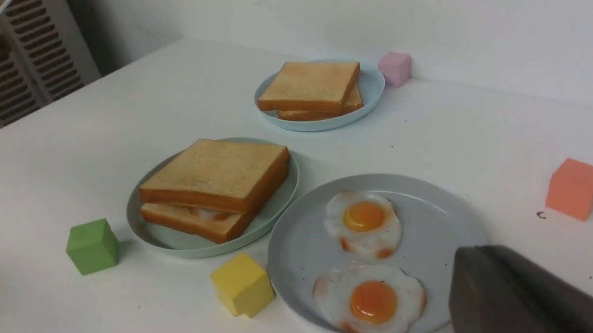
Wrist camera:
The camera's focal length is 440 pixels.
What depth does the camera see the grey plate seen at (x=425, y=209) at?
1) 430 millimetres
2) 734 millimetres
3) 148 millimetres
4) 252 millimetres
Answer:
1
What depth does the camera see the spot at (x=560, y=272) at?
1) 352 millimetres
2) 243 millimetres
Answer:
1
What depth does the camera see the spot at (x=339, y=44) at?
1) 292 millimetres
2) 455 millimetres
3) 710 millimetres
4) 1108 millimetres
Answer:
3
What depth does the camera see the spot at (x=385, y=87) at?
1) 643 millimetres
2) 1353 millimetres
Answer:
1
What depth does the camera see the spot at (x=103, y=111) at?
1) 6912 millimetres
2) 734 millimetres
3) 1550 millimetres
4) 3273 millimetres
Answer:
2
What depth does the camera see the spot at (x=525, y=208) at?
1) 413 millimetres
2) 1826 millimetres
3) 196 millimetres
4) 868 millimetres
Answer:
1
